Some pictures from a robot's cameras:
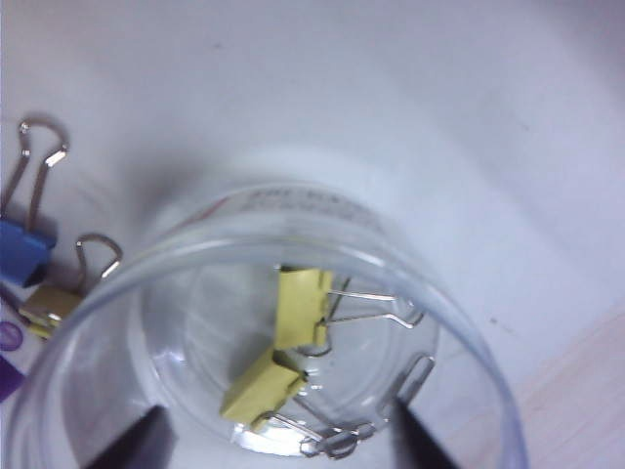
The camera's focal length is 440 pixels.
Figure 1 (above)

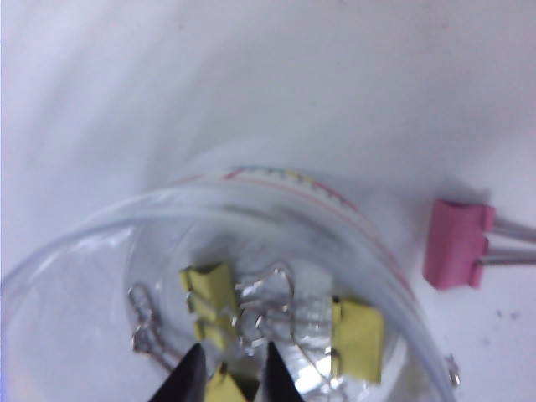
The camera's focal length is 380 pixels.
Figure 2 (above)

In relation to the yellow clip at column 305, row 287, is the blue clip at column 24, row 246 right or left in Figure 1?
left
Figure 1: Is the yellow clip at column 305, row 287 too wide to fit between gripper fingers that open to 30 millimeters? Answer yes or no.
no
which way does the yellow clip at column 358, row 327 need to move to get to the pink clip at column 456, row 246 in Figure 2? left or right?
right
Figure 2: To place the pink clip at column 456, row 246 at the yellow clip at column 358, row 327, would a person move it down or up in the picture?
down
